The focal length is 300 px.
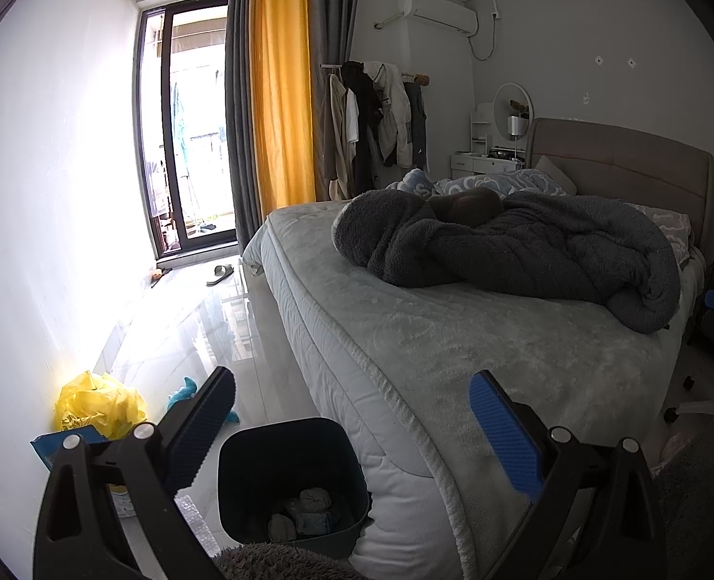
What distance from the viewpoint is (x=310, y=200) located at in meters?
2.06

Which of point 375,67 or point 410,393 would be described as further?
point 375,67

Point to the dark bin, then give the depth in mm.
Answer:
[293,478], 525 mm

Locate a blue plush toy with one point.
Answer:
[188,392]

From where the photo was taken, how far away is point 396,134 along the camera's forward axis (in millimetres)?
1970

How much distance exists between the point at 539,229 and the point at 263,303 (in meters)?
1.24

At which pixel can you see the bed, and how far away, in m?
(448,348), 0.367 m

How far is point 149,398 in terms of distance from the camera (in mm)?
807

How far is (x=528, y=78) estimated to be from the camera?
5.490 feet

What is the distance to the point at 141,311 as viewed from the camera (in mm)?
1367

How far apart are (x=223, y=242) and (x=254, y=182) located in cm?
63.1

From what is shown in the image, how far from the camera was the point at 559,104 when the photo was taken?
1.55m

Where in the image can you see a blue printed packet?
[48,445]

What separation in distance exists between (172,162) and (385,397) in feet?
7.62

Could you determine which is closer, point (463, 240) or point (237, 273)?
point (463, 240)

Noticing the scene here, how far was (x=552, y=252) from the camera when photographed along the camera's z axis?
20.04 inches

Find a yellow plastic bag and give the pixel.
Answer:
[98,404]

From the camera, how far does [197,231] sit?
2.15 metres

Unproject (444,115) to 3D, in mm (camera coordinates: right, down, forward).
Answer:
(809, -1597, 2276)

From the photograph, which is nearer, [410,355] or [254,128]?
[410,355]

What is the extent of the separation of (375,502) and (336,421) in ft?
0.59

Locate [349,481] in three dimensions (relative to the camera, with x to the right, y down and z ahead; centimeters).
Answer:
(-1.4, 39.9, 52.0)
